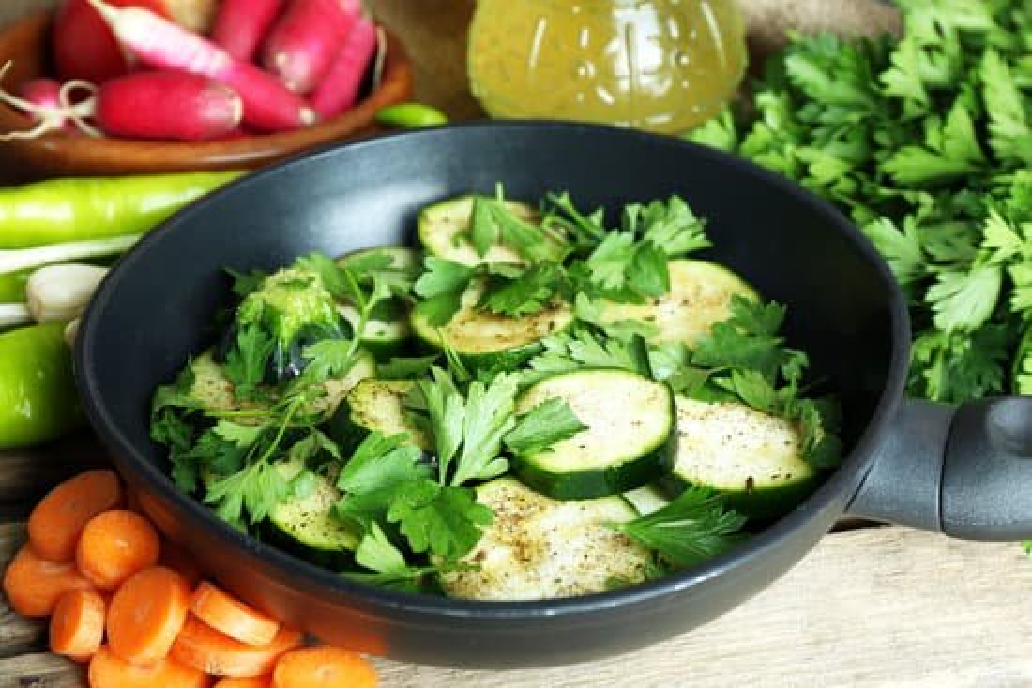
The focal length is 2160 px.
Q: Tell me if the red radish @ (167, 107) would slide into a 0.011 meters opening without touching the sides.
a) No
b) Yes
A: a)
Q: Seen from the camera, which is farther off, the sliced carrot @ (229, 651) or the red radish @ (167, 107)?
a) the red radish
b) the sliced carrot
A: a)
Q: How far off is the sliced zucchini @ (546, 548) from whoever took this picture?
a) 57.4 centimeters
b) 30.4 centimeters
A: a)
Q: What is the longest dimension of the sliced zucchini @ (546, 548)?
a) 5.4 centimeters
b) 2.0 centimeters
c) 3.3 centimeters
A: a)
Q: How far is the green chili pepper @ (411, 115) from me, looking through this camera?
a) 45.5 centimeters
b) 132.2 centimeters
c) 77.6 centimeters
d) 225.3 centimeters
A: c)
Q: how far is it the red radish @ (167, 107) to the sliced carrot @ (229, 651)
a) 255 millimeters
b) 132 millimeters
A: a)
